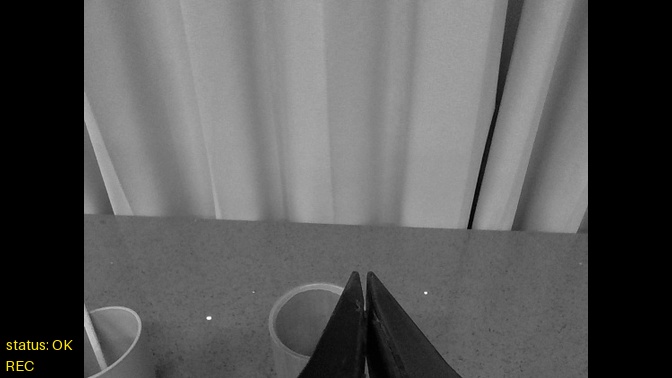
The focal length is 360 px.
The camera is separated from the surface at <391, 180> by 61.3 centimeters.
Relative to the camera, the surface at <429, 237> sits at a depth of 60.2 centimeters.
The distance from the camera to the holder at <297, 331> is 32.0 centimeters.
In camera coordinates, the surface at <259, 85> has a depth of 55.1 centimeters.
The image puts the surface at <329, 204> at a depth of 62.0 centimeters.
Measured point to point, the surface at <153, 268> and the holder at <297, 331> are 32.6 centimeters apart.
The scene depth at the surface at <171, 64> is 55.5 centimeters.
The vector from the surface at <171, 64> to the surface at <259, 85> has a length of 14.5 centimeters.
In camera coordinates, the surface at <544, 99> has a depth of 51.9 centimeters.
